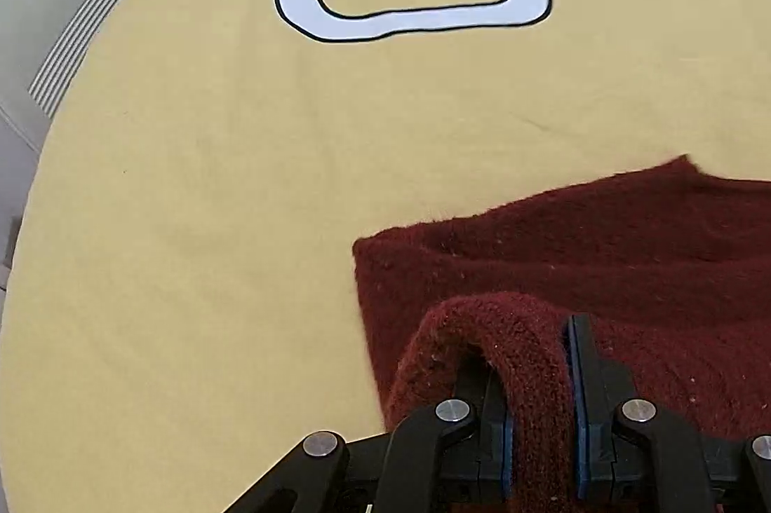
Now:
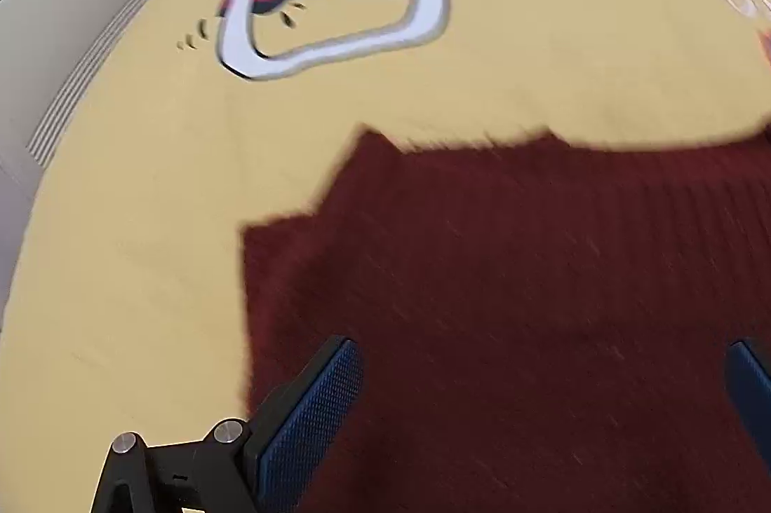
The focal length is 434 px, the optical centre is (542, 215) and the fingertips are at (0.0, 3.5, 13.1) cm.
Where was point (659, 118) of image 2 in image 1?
[762, 144]
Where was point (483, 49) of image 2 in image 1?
[594, 41]
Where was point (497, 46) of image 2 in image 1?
[608, 40]
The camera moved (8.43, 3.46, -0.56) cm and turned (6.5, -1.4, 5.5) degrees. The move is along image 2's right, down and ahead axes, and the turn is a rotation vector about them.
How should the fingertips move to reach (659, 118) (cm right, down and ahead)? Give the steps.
Same point in image 1: (762, 144)
Lens distortion: too large to triangulate
Depth by eye ≈ 29.1 cm
Right of the camera ≈ 8.2 cm
Down from the camera ≈ -6.8 cm
From the fingertips = (right, down, depth) - fingertips = (8.2, -6.8, 29.1) - (0.0, 3.5, 13.1) = (8.2, -10.3, 16.0) cm
Between the fingers? no
